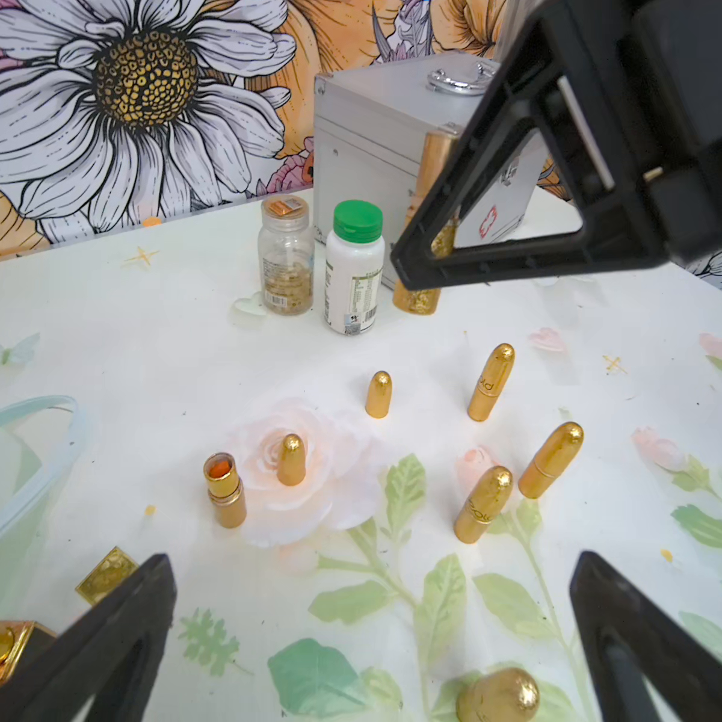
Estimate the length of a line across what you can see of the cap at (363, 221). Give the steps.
Real size: about 3.9 cm
Opposite edges: (333, 221), (382, 221)
Size in pixels = 382 - 333 = 49 px
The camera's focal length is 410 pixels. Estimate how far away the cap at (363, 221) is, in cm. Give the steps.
Distance from the camera = focal length * real size / size in pixels = 410 * 3.9 / 49 = 32.6 cm
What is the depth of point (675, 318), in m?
0.478
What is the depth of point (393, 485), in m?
0.294
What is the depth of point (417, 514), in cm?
28.2
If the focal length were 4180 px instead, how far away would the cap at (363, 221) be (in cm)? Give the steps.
Distance from the camera = focal length * real size / size in pixels = 4180 * 3.9 / 49 = 332.7 cm
